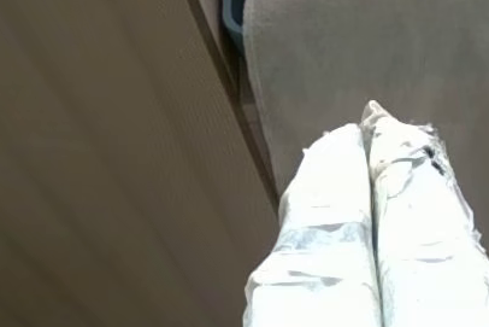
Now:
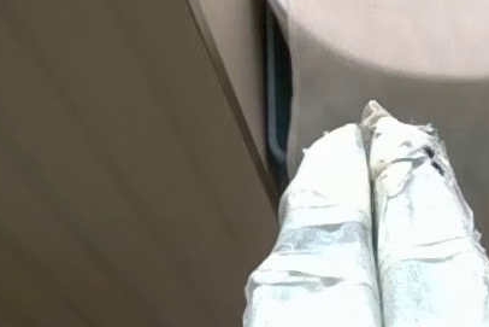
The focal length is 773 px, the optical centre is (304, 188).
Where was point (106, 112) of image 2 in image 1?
out of view
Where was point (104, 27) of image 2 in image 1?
out of view
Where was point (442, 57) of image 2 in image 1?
out of view
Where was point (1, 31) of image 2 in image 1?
out of view
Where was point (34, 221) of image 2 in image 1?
out of view
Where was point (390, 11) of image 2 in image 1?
out of view
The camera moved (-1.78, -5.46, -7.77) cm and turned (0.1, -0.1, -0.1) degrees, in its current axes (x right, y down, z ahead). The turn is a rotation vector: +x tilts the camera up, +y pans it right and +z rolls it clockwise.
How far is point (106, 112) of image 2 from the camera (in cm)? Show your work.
Match in image 1: out of view, so can't triangulate
Depth ≈ 35.7 cm
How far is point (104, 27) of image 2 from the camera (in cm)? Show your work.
Match in image 1: out of view, so can't triangulate
Depth ≈ 31.1 cm
